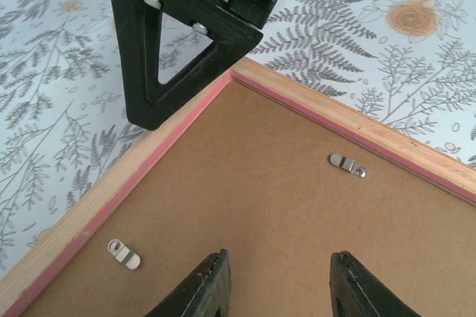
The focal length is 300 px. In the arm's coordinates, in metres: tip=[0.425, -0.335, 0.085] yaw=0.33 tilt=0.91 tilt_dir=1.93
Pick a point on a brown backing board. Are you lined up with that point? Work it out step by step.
Brown backing board: pixel (245, 193)
Where the gripper would land if lowered vertically: (284, 285)
Error right in the picture ≈ -0.022 m
Error up in the picture ≈ 0.050 m
Picture right, in the arm's axes = (cos(yaw), sin(yaw)) = (cos(0.33), sin(0.33)) = (0.946, 0.324)
Picture up, in the arm's axes = (-sin(yaw), cos(yaw)) = (-0.324, 0.946)
Move = error right · picture right + error up · picture up = -0.022 · (0.946, 0.324) + 0.050 · (-0.324, 0.946) = (-0.037, 0.040) m
New position = tip + move = (0.425, -0.335) + (-0.037, 0.040) = (0.388, -0.295) m
Distance to move = √((-0.037)² + 0.040²) = 0.054 m
Lined up (within 0.02 m)? 0.054 ≥ 0.02, so no
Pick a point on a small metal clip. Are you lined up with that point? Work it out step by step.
Small metal clip: pixel (343, 162)
Where the gripper would land if lowered vertically: (284, 285)
Error right in the picture ≈ 0.036 m
Error up in the picture ≈ 0.067 m
Picture right, in the arm's axes = (cos(yaw), sin(yaw)) = (cos(0.33), sin(0.33)) = (0.946, 0.324)
Picture up, in the arm's axes = (-sin(yaw), cos(yaw)) = (-0.324, 0.946)
Move = error right · picture right + error up · picture up = 0.036 · (0.946, 0.324) + 0.067 · (-0.324, 0.946) = (0.012, 0.075) m
New position = tip + move = (0.425, -0.335) + (0.012, 0.075) = (0.437, -0.260) m
Distance to move = √(0.012² + 0.075²) = 0.076 m
Lined up (within 0.02 m)? 0.076 ≥ 0.02, so no
